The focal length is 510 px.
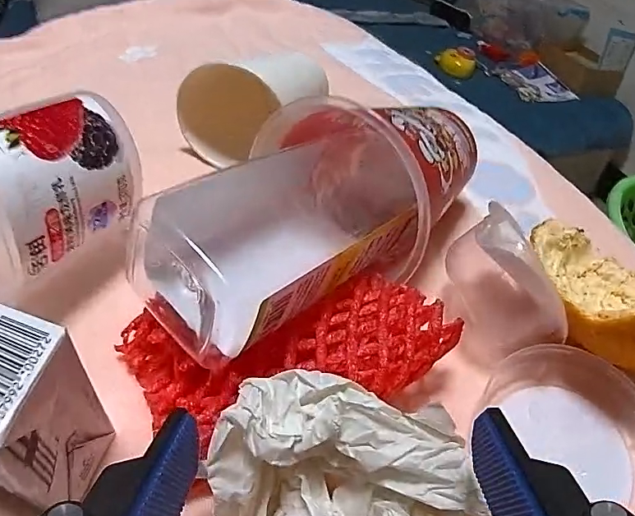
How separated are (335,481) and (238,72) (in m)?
0.213

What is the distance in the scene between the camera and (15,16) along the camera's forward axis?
1404 millimetres

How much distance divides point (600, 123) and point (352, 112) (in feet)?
4.785

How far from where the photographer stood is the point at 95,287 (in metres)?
0.217

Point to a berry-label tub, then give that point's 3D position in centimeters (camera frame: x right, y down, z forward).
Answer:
(31, 191), at (-10.6, -2.6, 16.6)

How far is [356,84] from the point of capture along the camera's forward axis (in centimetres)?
41.8

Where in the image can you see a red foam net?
[357,329]

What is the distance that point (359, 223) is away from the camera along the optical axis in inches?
7.60

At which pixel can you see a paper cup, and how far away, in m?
[241, 99], 0.267 m

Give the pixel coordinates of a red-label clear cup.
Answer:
(301, 230)

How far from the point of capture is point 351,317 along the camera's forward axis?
18.4cm

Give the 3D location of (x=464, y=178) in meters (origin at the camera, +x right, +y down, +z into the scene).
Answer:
(0.076, -0.042, 0.253)

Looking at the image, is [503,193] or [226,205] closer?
[226,205]

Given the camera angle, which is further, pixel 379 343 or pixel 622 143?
pixel 622 143

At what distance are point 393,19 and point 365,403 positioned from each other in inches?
70.00

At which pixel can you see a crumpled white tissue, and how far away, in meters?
(349, 492), 0.125 meters

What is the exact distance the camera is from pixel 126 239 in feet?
0.784

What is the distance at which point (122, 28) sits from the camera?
45.9 centimetres

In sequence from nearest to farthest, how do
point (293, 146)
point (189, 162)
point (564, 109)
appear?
point (293, 146) < point (189, 162) < point (564, 109)

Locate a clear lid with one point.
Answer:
(572,429)

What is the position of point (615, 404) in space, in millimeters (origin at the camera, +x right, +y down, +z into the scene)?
(141, 68, 202)

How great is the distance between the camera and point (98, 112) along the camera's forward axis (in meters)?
0.198

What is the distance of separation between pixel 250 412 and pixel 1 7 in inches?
74.85
